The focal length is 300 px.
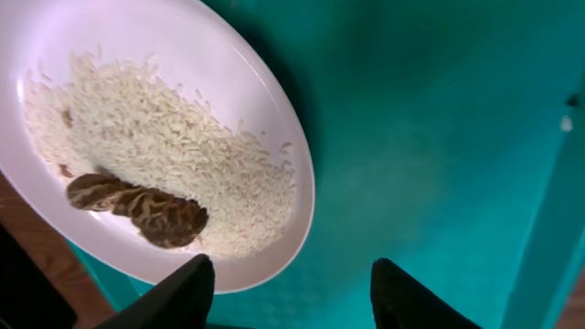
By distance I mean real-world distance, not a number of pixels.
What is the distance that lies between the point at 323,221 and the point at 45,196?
0.578 ft

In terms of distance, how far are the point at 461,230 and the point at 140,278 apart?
20.1cm

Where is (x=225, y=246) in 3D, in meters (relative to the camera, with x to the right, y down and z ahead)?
(-0.043, 0.051, 0.186)

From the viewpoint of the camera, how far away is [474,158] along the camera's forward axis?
0.132 m

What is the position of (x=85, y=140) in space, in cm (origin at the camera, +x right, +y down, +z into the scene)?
(-11.4, -1.4, 16.1)

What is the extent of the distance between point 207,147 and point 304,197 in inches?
2.14

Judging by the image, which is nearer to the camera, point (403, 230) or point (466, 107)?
point (466, 107)

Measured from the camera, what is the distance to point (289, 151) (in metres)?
0.143

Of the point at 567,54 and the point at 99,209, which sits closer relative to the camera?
the point at 567,54

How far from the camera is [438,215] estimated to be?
0.152 m

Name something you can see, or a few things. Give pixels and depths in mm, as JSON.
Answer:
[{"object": "round white plate", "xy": [266, 110], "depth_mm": 135}]

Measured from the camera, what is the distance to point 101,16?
12.9cm

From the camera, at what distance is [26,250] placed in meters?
0.265

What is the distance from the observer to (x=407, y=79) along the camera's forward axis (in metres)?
0.122

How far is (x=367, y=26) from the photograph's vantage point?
0.115 meters

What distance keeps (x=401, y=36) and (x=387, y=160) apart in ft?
0.182

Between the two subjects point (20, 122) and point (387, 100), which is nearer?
point (387, 100)

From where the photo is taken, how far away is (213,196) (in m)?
0.161
